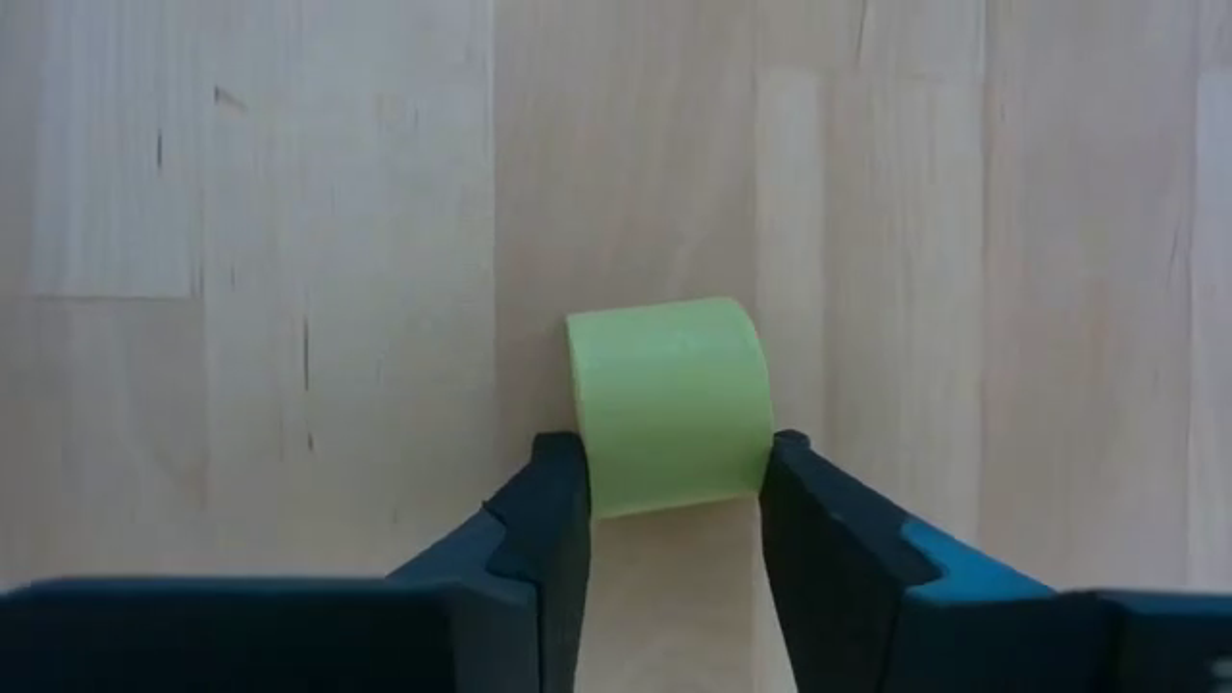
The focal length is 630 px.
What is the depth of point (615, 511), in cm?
9.9
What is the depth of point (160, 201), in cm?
9.6
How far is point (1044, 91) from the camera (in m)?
0.119
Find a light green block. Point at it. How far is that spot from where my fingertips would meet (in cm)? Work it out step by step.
Where the fingertips would meet: pixel (679, 460), depth ≈ 11.0 cm
Light green block: pixel (668, 362), depth ≈ 9.6 cm
Ahead = object depth − fingertip depth = 9.6 − 11.0 = -1.4 cm
Right of the fingertips ≈ -0.3 cm
Down from the fingertips ≈ -1.7 cm
Straight-line distance = √(ahead² + right² + down²) = √((-1.4)² + (-0.3)² + (-1.7)²) = 2.2 cm
